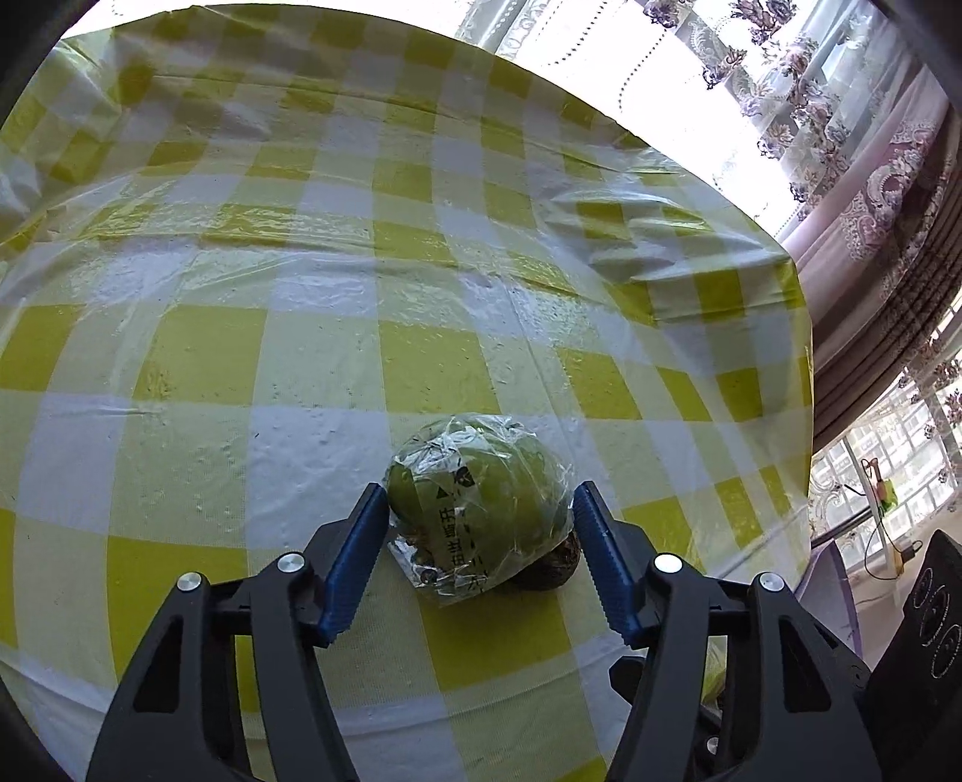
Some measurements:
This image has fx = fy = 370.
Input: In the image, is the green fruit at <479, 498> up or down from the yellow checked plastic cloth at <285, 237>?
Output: down
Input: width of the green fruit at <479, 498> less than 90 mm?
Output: yes
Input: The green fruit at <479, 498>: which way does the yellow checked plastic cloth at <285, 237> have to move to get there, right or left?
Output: right
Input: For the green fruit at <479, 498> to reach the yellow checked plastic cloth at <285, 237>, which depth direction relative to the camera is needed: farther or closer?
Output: farther
